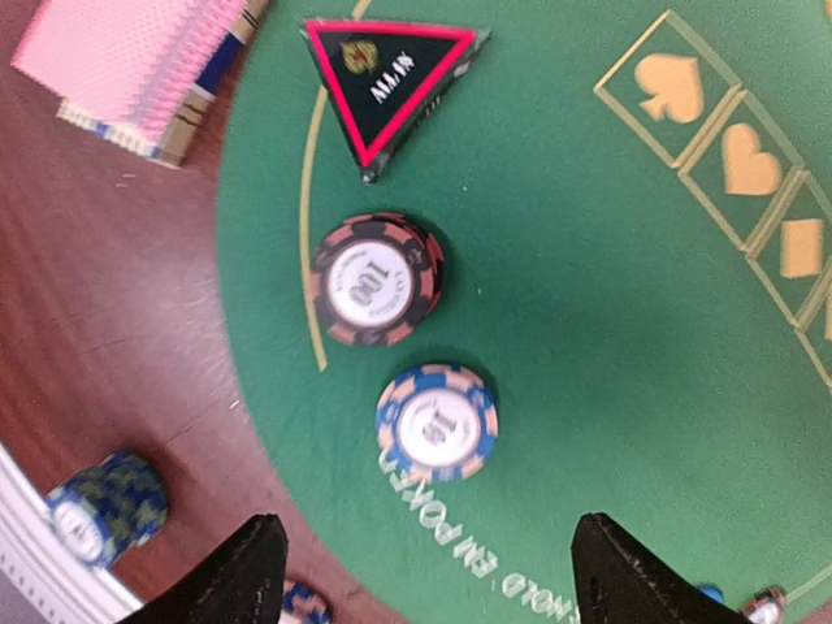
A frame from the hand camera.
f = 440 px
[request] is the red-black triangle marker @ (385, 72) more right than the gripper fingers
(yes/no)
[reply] No
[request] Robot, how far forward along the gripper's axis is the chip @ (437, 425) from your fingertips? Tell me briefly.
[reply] About 5.4 cm along the axis.
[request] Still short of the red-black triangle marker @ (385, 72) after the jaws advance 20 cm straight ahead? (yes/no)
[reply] No
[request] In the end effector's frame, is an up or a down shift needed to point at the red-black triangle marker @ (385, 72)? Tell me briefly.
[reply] Move up.
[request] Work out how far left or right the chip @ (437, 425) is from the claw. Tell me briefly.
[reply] That's 0.3 cm right.
